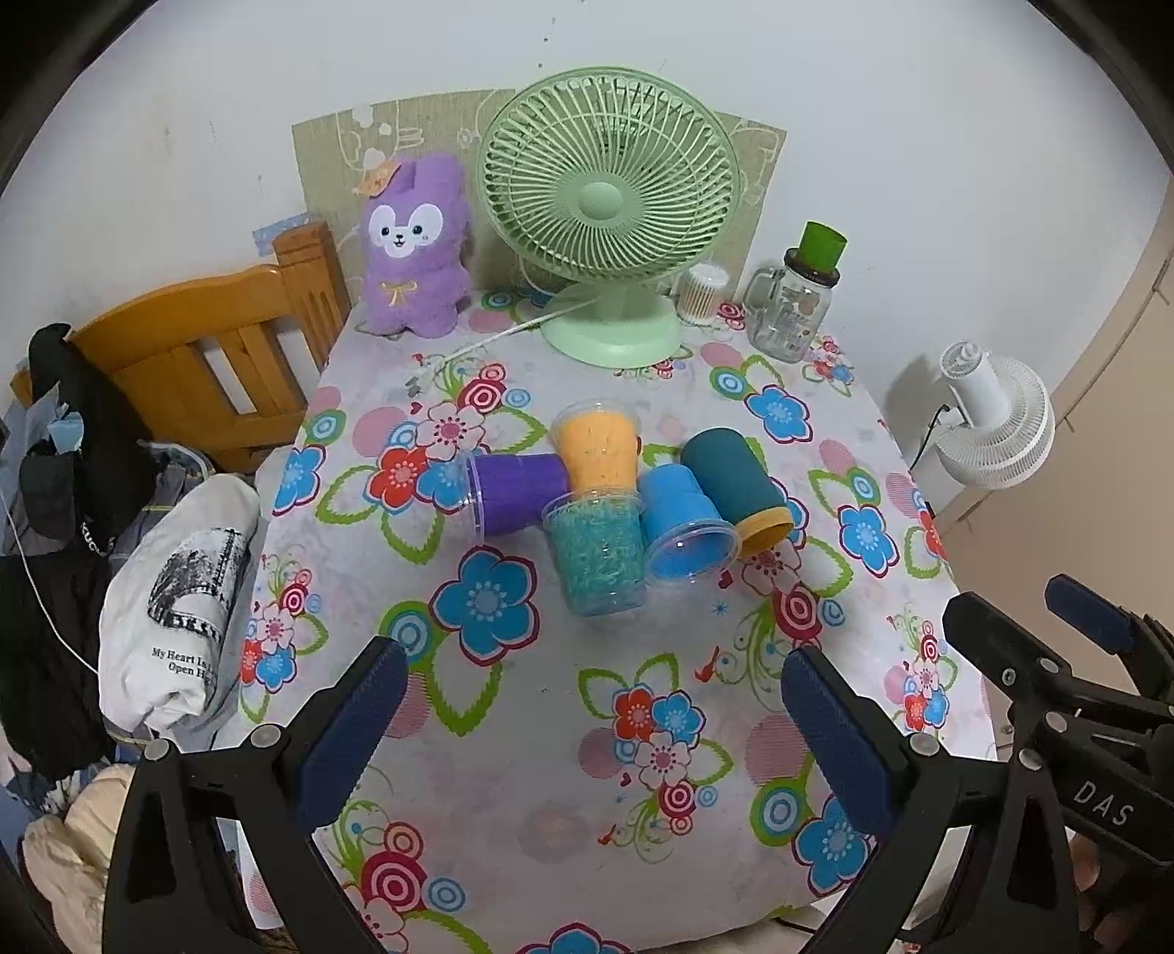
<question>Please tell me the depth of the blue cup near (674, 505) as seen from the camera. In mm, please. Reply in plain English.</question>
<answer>Measured from the camera, the blue cup near (674, 505) is 333 millimetres away.</answer>
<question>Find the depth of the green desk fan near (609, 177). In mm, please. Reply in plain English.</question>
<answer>Relative to the camera, the green desk fan near (609, 177) sits at a depth of 269 millimetres.</answer>
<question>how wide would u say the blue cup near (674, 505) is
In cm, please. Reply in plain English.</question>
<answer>The width of the blue cup near (674, 505) is 6.0 centimetres.</answer>
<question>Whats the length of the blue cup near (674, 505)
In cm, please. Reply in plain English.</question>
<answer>Physically, the blue cup near (674, 505) is about 9.5 centimetres in length.</answer>
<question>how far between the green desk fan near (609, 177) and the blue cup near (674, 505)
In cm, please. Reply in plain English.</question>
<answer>The green desk fan near (609, 177) and the blue cup near (674, 505) sit about 25.8 centimetres from each other.</answer>
